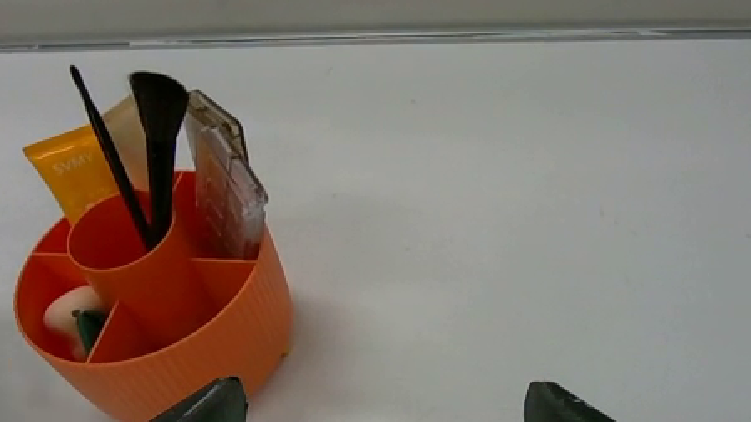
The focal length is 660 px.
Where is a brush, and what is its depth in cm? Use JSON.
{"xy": [161, 99], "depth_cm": 32.9}
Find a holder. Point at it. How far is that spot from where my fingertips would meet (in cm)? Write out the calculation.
Where the fingertips would meet: pixel (380, 394), depth ~ 14.9 cm
Holder: pixel (183, 305), depth ~ 37.5 cm
Forward = object depth - fingertip depth = 37.5 - 14.9 = 22.6 cm
Right of the fingertips ~ -11.2 cm
Down from the fingertips ~ -1.9 cm
Total distance = sqrt(forward**2 + right**2 + down**2) = sqrt(22.6**2 + (-11.2)**2 + (-1.9)**2) = 25.3 cm
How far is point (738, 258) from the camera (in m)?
0.433
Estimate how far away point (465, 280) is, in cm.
45.4
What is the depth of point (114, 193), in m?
0.404
